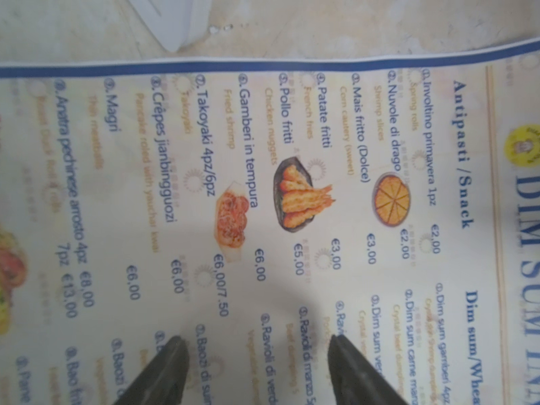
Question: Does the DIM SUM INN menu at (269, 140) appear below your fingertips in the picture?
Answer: no

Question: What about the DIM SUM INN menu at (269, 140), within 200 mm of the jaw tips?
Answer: yes

